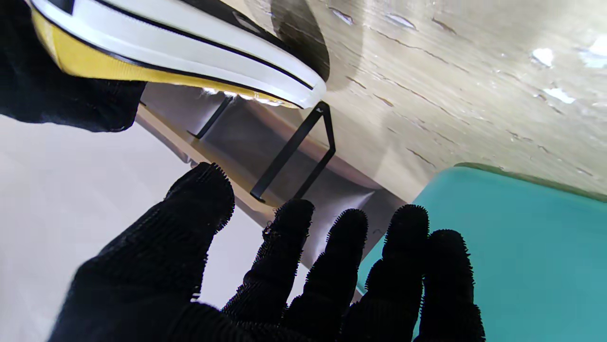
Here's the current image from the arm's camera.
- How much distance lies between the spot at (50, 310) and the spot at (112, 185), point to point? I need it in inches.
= 11.2
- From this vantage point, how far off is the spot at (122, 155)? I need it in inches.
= 24.3
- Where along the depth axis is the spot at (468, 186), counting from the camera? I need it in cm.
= 21.3
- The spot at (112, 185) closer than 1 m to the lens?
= Yes
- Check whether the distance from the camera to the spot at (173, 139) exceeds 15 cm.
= Yes
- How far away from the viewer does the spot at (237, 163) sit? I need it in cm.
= 59.8
